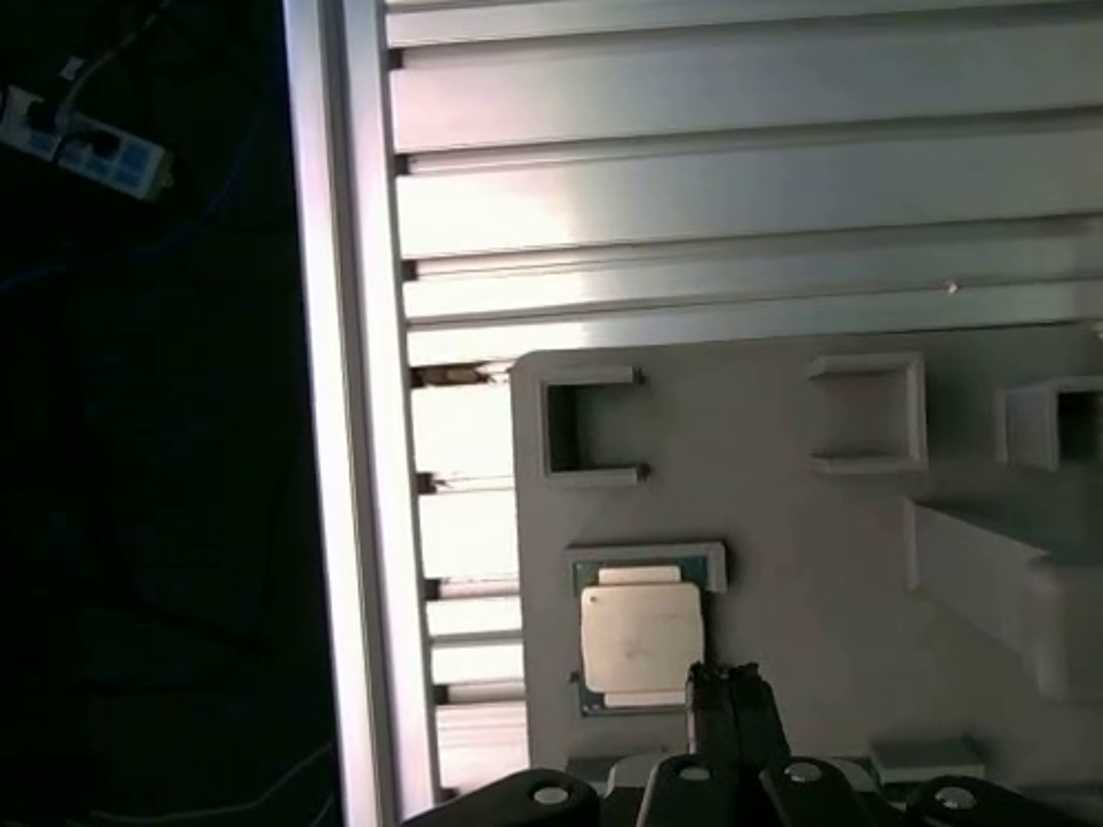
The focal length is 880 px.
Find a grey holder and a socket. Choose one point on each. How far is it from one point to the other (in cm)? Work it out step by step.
Grey holder: at (1086, 618), depth ≈ 18.0 cm
Socket: at (98, 153), depth ≈ 115.4 cm
Gap across the image ≈ 94.6 cm
Depth gap = 115.4 - 18.0 = 97.4 cm
Straight-line distance = √(gap across the image² + depth gap²) = √(94.6² + 97.4²) = 135.8 cm
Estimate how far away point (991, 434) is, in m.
0.320
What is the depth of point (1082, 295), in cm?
32.4
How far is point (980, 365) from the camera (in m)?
0.320
